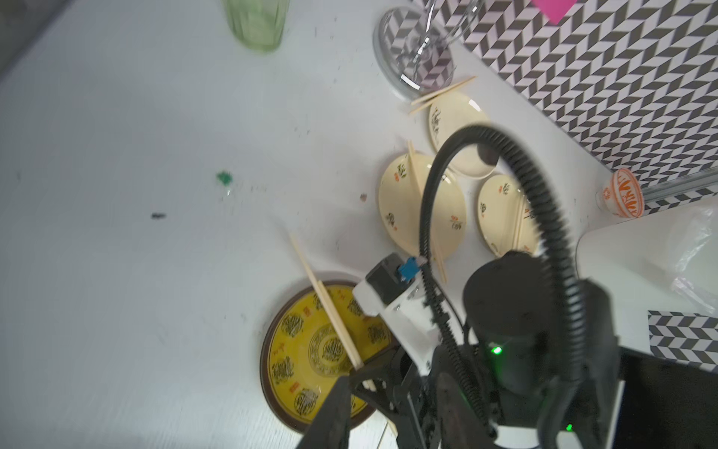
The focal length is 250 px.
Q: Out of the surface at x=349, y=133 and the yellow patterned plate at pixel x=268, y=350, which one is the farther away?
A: the surface at x=349, y=133
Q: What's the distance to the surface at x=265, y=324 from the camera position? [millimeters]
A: 274 millimeters
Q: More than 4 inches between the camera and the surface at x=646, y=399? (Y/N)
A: Y
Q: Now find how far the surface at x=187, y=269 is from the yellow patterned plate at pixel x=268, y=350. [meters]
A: 0.11 meters
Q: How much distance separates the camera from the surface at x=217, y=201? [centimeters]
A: 28 centimeters
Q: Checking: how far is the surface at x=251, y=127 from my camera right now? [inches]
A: 12 inches
